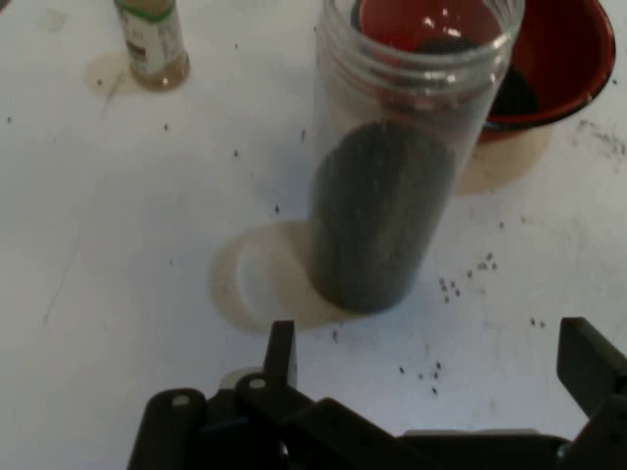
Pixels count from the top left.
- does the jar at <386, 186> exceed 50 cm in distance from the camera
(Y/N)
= N
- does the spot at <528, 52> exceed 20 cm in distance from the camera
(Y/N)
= Y
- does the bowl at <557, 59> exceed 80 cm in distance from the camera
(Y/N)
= N
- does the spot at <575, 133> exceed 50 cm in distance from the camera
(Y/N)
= N
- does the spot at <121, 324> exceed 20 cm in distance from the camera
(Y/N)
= Y
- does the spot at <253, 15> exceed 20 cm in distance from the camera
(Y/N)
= Y
